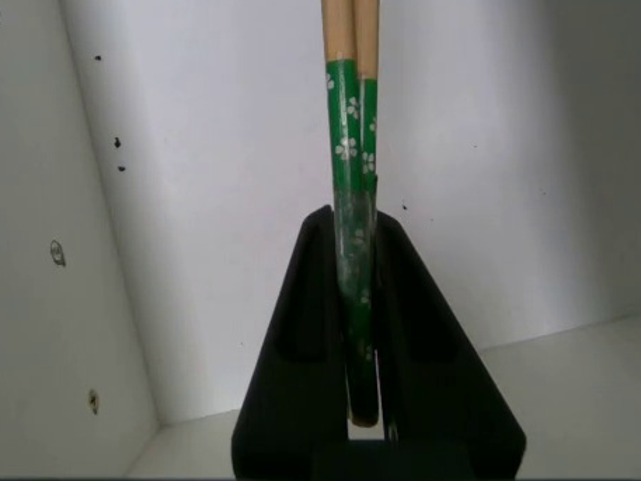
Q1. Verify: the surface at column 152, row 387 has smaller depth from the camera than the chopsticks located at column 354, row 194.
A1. no

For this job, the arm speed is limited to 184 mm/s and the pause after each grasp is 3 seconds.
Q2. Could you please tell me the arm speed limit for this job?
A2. 184 mm/s

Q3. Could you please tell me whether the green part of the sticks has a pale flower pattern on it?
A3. Yes, the green part has a pale flower pattern on it.

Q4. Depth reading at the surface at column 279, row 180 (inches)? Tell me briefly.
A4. Approximately 9.8 inches.

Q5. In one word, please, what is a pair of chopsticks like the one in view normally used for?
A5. Eating

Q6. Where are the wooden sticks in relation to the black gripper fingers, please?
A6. The wooden sticks are between the black gripper fingers.

